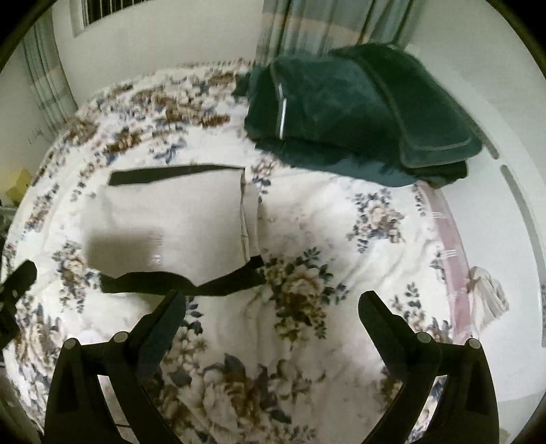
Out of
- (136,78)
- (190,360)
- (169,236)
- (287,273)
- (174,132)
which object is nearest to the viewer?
(169,236)

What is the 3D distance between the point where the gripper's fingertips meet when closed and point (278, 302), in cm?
26.6

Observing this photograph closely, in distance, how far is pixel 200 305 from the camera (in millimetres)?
357

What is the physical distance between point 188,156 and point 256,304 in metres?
0.403

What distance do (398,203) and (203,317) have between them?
566 mm

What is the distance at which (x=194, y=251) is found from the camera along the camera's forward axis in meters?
0.246

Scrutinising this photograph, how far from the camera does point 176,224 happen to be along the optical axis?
9.89 inches

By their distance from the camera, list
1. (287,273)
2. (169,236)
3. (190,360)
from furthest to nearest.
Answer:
(287,273) > (190,360) > (169,236)

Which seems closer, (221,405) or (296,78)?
(221,405)

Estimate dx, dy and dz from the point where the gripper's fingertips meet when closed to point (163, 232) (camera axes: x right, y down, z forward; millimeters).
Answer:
(-140, -37, 120)

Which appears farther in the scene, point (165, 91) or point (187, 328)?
point (165, 91)

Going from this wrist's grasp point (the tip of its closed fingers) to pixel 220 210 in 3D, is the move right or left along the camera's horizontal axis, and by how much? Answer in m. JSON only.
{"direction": "left", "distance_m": 0.061}

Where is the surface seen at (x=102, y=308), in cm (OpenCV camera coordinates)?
(-34.9, 15.7, 31.3)

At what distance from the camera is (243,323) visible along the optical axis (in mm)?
353

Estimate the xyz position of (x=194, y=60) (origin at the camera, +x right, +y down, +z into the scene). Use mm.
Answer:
(-473, -1068, 916)

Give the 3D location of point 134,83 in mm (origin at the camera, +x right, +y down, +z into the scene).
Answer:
(-695, -767, 706)

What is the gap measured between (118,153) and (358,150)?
0.700 meters

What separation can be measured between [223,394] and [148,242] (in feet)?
0.942

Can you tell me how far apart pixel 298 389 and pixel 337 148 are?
55.2 cm

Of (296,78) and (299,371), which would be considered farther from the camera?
(296,78)

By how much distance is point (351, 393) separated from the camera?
11.76 inches

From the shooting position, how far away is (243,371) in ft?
1.026

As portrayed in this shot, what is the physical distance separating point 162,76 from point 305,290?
1119 mm

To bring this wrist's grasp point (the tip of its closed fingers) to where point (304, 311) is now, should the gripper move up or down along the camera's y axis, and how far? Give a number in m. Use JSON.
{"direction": "down", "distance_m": 0.112}

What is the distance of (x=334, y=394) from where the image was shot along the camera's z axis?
0.981 ft

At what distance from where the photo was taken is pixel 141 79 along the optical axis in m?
0.723

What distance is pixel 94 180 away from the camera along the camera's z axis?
0.442 meters
